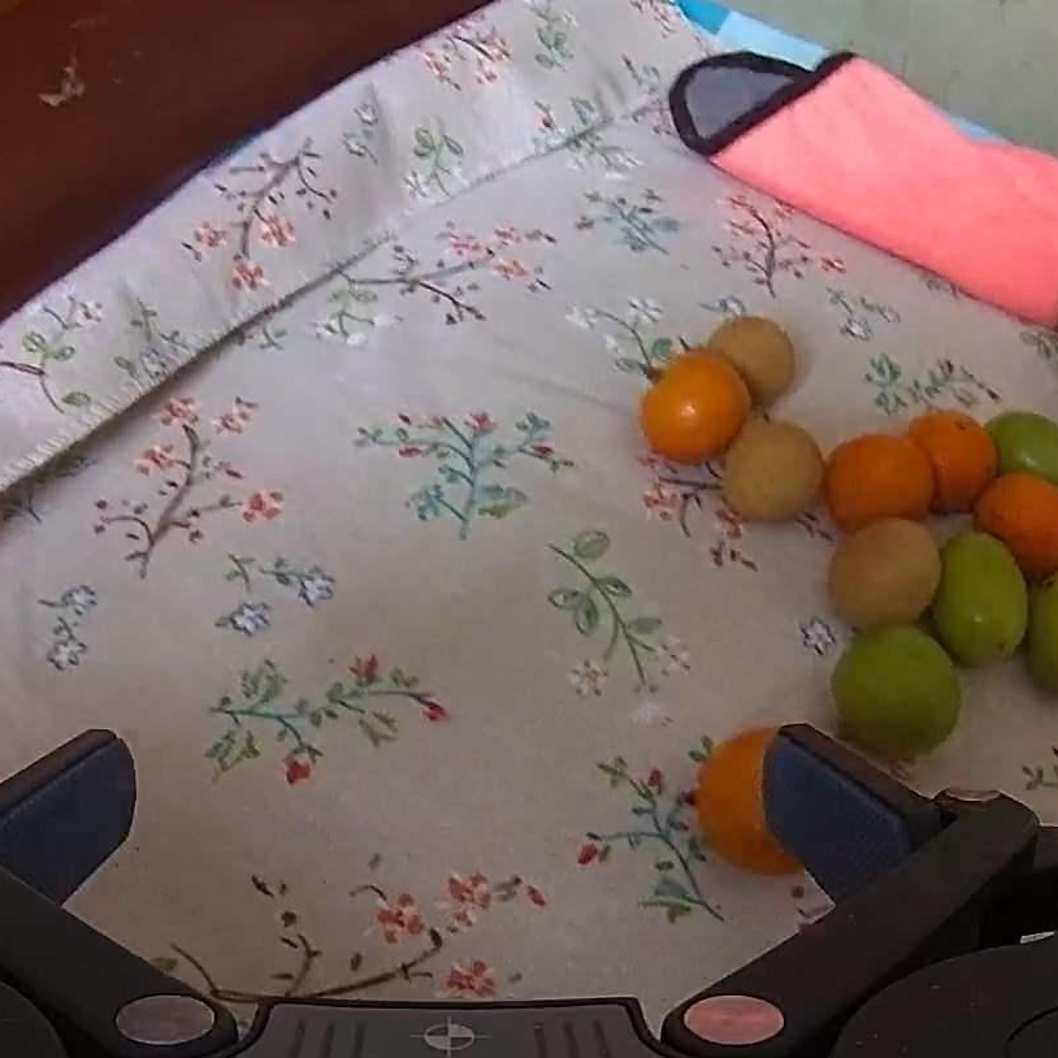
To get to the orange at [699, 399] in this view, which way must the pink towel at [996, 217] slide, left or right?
Left.

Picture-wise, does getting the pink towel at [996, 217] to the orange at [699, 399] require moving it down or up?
Down.

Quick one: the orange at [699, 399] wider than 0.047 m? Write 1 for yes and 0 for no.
0

